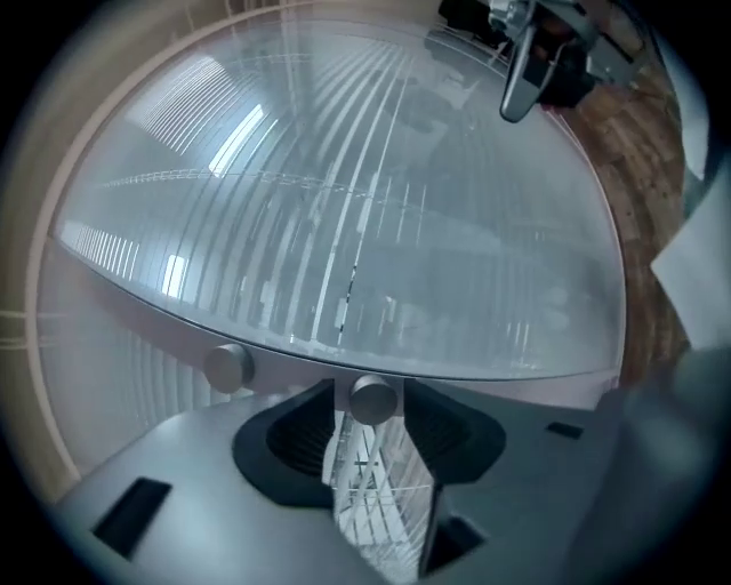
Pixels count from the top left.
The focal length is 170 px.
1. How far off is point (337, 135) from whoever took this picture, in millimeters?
164 mm
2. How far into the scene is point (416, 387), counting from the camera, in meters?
0.089 m
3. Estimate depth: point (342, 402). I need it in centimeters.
10.9 cm
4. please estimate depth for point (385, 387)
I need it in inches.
4.4 in
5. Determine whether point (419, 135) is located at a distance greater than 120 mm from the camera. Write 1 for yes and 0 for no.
1
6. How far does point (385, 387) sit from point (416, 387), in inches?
1.2 in
